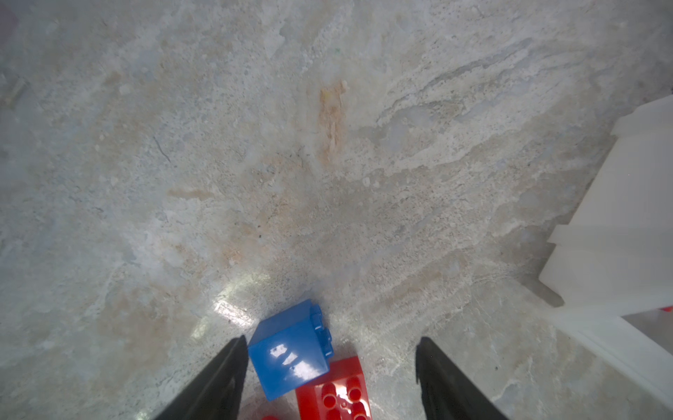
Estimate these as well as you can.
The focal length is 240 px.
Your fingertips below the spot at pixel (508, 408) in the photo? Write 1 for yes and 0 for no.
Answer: 0.
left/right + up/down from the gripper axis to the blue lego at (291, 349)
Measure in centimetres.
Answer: The in-plane displacement from the gripper axis to the blue lego at (291, 349) amounts to 2.2 centimetres to the left and 3.6 centimetres down.
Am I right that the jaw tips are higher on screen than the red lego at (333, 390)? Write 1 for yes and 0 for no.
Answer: 1.
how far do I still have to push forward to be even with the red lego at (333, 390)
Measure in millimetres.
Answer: Still 25 millimetres.
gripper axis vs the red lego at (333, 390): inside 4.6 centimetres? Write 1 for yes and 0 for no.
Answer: 0
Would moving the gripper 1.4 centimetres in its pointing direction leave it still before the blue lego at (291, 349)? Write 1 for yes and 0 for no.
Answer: 1
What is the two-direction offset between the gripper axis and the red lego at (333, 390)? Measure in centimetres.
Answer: To line the gripper up with the red lego at (333, 390) in its own frame, it should move 0.2 centimetres to the right and 7.1 centimetres down.
